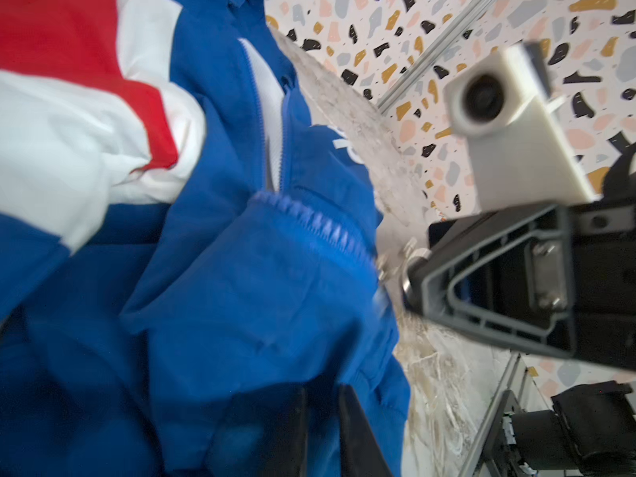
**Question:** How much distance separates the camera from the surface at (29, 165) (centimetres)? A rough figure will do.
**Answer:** 10

